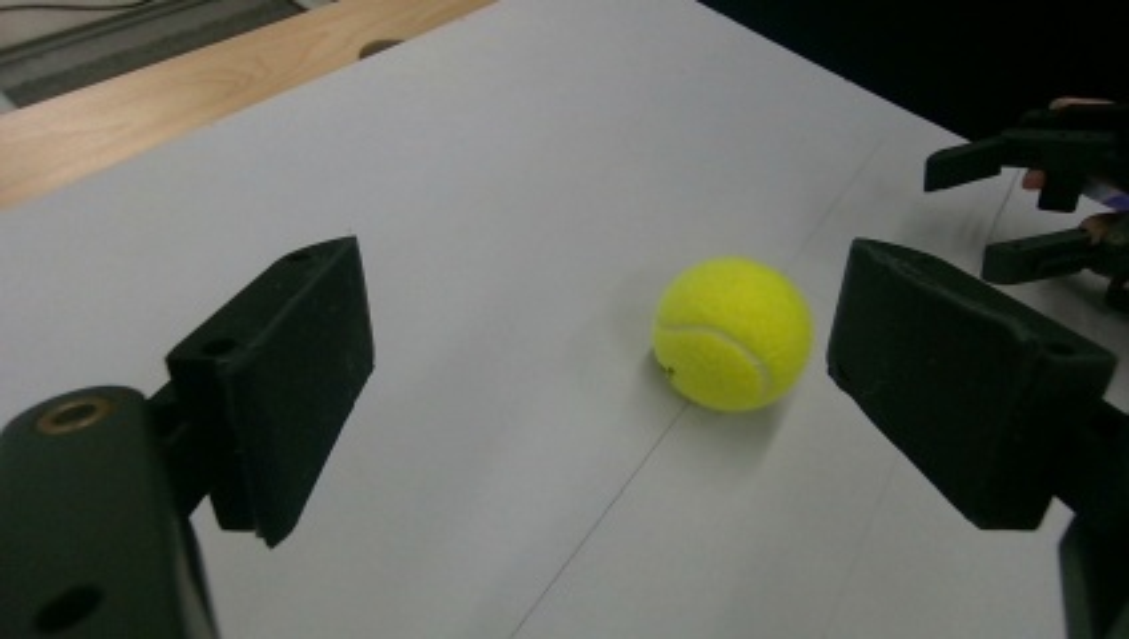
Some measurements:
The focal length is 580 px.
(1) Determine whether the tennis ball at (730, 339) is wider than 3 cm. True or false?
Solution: True
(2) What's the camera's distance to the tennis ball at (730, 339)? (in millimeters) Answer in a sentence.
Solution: The distance from the camera to the tennis ball at (730, 339) is 225 mm.
